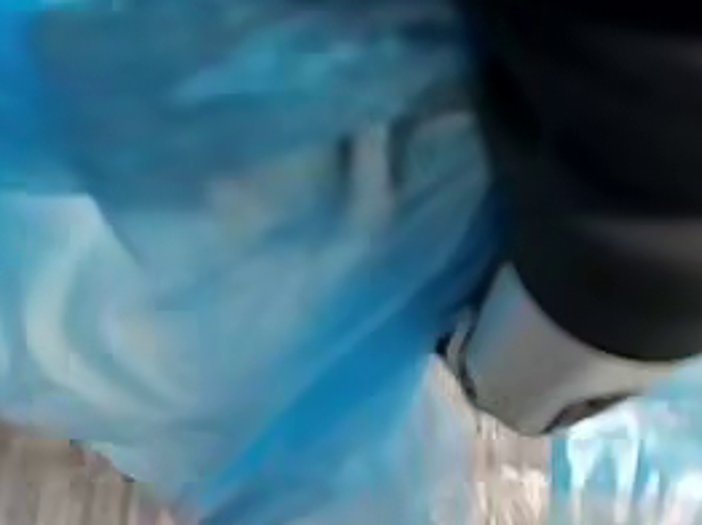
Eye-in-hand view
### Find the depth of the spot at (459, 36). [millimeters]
approximately 83 millimeters

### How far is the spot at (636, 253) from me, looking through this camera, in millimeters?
approximately 66 millimeters

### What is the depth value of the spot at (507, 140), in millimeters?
approximately 70 millimeters

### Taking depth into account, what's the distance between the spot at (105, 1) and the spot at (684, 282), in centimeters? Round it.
approximately 7 centimeters

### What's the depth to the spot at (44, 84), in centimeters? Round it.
approximately 11 centimeters

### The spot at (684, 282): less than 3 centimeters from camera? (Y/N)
N

